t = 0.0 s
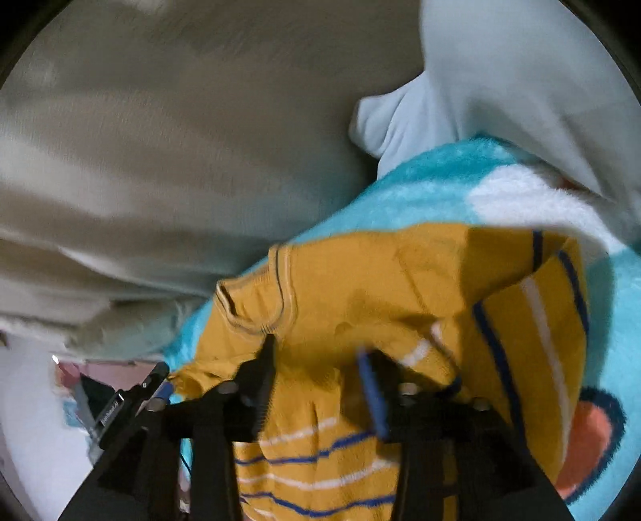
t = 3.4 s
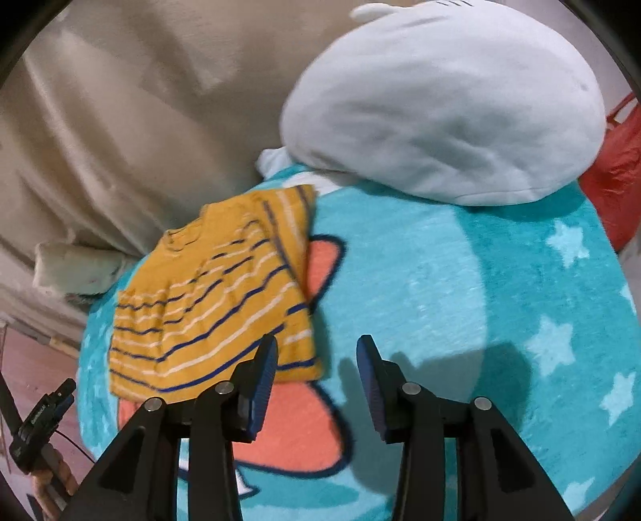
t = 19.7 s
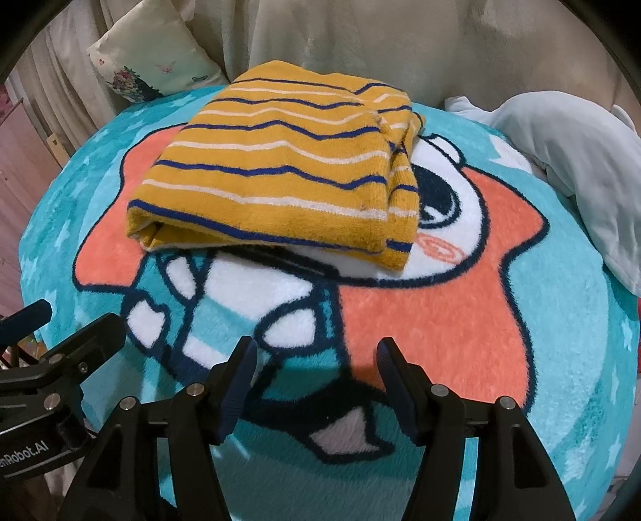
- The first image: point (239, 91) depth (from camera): 96 mm
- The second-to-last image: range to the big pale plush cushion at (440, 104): 138 mm
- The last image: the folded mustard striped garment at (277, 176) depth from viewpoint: 133 mm
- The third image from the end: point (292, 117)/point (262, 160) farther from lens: Point (262, 160)
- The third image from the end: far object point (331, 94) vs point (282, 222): Point (282, 222)
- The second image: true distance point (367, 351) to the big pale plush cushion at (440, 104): 182 mm
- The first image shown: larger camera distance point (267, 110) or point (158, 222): Point (158, 222)
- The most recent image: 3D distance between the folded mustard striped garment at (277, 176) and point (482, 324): 162 mm
